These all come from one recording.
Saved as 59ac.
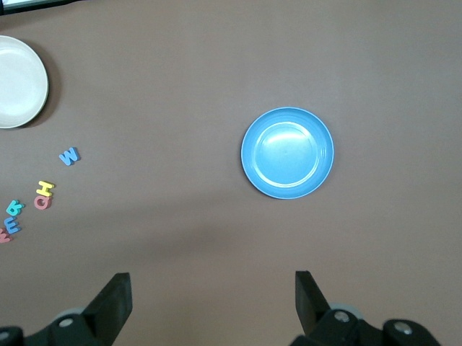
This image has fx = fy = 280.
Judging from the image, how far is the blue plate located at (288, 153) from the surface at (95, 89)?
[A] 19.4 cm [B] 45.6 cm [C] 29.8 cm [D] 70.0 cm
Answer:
B
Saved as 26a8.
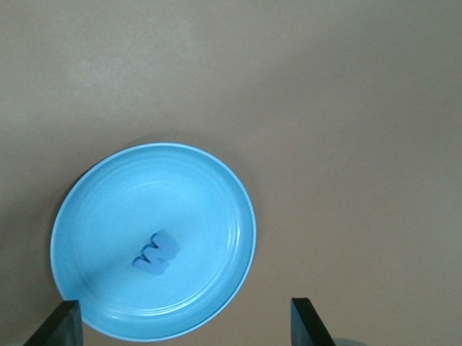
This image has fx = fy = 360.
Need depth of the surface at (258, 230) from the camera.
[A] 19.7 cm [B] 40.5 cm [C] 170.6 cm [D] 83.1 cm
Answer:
B
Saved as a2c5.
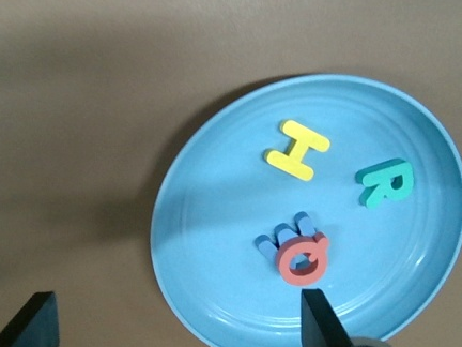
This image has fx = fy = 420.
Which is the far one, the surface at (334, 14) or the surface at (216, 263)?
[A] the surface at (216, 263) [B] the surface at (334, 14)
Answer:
A
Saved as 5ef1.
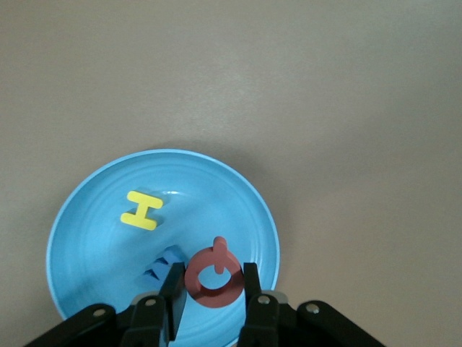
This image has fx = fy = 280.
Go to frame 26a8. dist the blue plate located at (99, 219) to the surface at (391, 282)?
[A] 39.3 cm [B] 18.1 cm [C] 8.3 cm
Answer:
A
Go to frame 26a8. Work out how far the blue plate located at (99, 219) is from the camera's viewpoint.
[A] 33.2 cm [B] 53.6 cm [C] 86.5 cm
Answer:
A
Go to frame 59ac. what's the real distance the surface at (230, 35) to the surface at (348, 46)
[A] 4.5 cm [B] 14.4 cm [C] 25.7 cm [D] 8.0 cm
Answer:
C
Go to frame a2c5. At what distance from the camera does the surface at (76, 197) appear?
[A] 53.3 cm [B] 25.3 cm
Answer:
B
